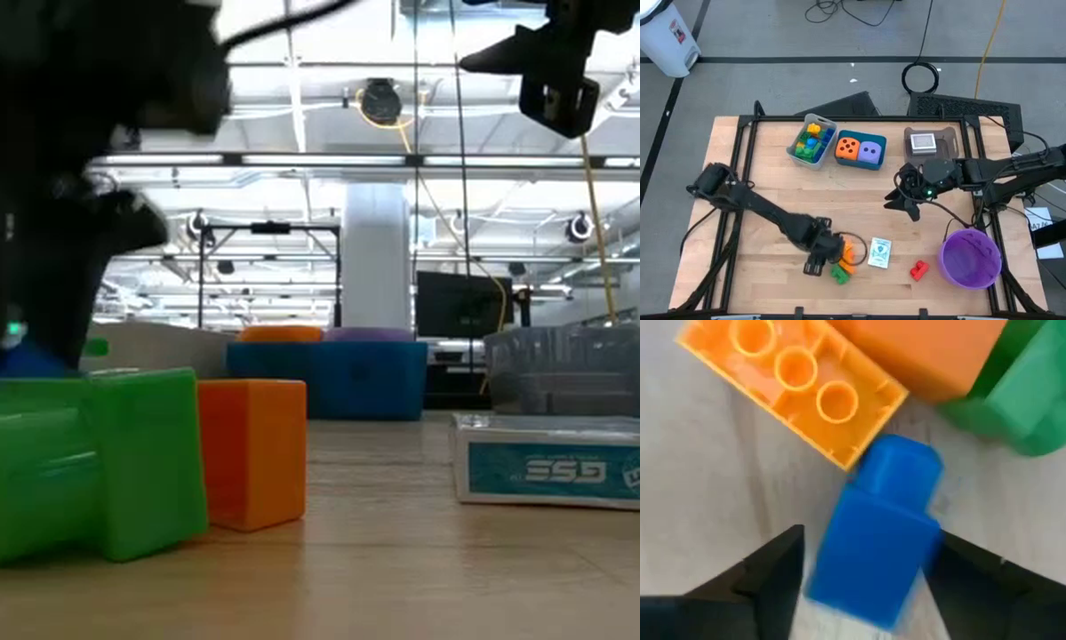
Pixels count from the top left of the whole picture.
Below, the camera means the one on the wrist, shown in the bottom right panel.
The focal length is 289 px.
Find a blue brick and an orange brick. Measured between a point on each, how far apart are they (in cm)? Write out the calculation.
Blue brick: at (875, 538), depth ≈ 8.2 cm
Orange brick: at (796, 382), depth ≈ 8.6 cm
Difference across the image ≈ 5.1 cm
Depth difference = 8.6 - 8.2 = 0.4 cm
Total distance = √(difference across the image² + depth difference²) = √(5.1² + 0.4²) = 5.1 cm
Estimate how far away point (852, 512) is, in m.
0.081
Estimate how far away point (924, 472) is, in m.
0.084
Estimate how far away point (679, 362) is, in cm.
10.6
